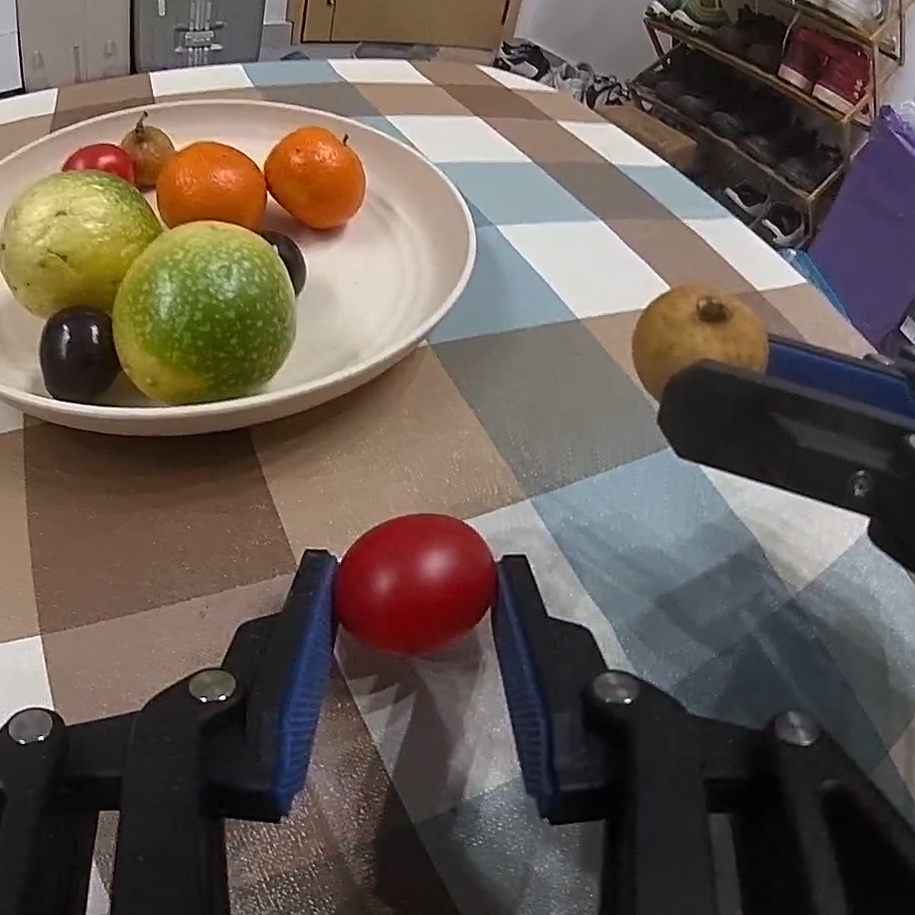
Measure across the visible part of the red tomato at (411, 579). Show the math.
Actual span ≈ 2.6 cm
Opposite edges: (392, 520), (435, 648)
Span in pixels = √((435 − 392)² + (648 − 520)²) = 135 px
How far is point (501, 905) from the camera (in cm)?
9.4
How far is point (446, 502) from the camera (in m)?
0.162
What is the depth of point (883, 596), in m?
0.161
